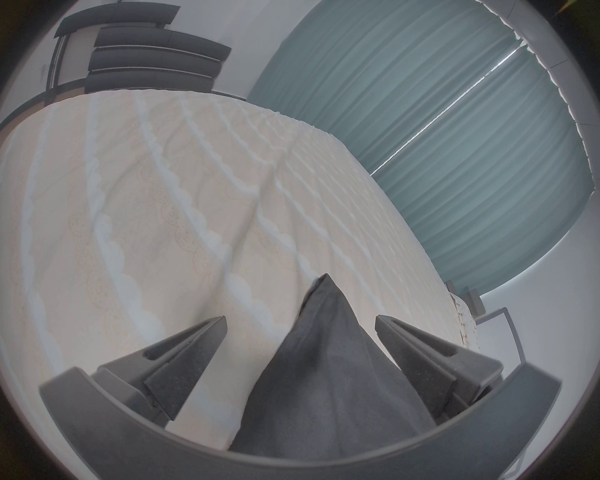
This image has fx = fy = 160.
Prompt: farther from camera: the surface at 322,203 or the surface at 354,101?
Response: the surface at 354,101

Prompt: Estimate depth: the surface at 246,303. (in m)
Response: 0.119 meters

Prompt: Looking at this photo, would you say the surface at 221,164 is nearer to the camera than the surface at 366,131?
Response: yep

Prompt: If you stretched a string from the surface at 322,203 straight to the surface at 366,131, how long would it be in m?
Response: 1.316 meters

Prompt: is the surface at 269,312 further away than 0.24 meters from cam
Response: nope

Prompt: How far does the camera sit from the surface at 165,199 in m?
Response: 0.115 meters

